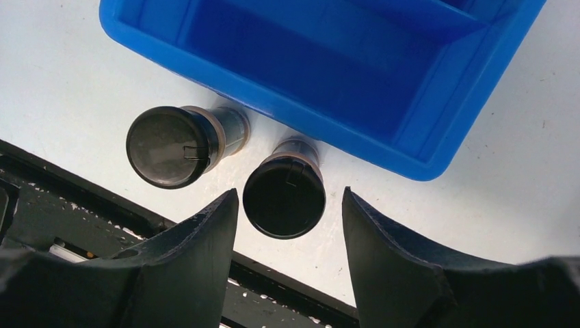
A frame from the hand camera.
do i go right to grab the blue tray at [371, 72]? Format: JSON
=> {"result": true}
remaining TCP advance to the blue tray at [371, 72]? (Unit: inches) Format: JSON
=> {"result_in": 4.4}
